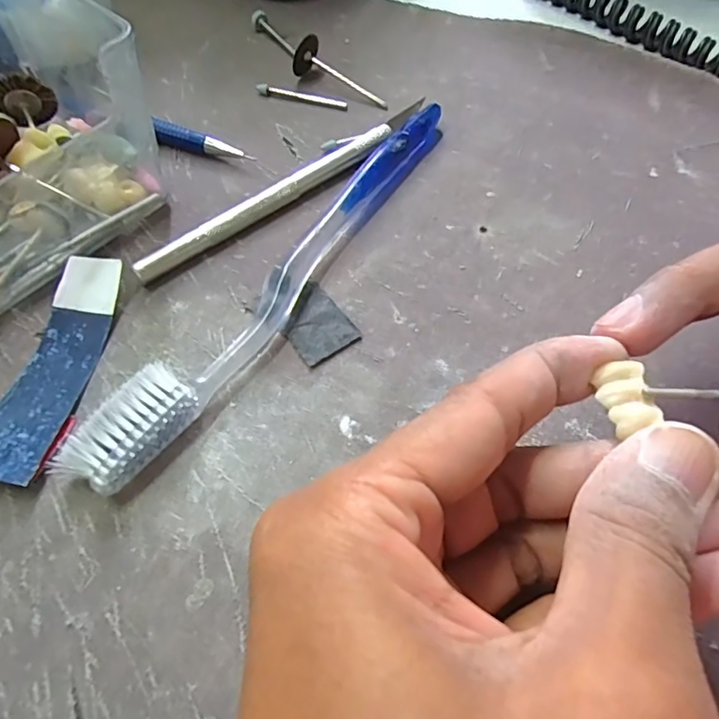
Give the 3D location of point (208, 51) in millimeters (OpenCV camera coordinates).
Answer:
(-73, -150, 255)

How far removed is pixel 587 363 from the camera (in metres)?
0.117

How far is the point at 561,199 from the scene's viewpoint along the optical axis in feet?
0.662

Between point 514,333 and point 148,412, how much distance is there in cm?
11.4

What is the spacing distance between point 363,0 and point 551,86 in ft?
0.383

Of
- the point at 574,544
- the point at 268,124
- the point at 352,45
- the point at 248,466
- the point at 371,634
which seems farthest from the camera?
the point at 352,45

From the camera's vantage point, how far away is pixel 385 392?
15.9 centimetres

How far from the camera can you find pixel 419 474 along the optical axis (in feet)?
0.309

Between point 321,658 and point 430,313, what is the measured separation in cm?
12.2

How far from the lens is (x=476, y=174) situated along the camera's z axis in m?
0.208

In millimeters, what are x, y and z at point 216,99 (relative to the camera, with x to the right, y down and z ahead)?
(-64, -116, 234)

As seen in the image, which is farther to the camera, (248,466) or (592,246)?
(592,246)

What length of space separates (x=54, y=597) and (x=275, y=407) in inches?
2.84

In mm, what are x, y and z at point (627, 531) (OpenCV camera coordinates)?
(43, 28, 84)

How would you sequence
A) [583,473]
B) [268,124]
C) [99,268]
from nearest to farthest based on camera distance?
[583,473]
[99,268]
[268,124]

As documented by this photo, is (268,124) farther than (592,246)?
Yes

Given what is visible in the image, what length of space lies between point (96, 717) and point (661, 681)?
0.381 feet

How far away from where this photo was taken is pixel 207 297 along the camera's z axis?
178 mm

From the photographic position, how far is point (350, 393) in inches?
6.24

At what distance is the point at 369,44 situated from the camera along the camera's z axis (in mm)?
260

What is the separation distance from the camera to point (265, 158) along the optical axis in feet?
0.704

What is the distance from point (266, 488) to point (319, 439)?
20mm

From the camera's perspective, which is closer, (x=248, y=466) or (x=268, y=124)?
(x=248, y=466)
